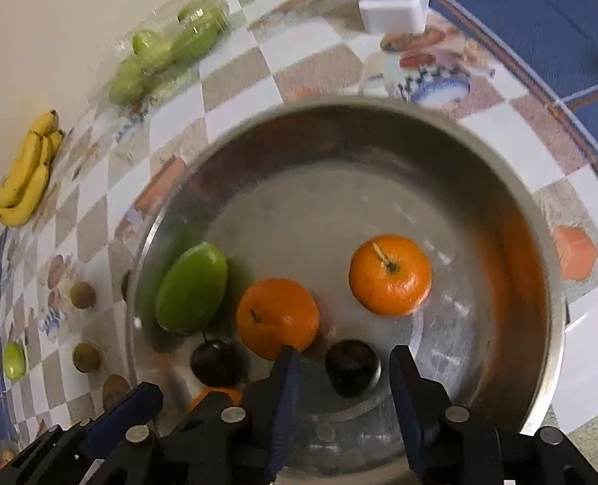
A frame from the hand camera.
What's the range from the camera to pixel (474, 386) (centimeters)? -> 12.2cm
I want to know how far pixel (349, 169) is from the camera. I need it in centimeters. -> 18.1cm
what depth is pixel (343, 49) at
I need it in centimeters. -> 22.4cm
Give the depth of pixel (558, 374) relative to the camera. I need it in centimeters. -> 8.4cm
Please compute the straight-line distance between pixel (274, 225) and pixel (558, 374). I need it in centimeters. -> 16.7cm
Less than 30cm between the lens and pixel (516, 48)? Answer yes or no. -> yes
